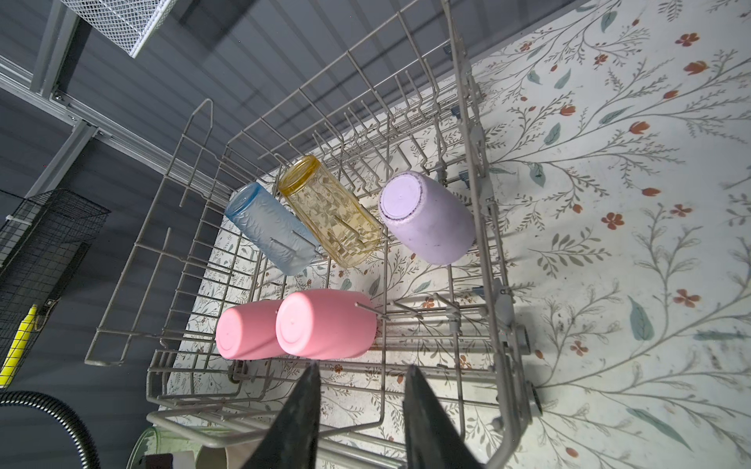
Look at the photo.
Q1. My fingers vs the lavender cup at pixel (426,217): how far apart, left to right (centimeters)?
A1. Right: 5.4 centimeters

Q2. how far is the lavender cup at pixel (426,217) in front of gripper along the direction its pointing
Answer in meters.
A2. 0.154 meters

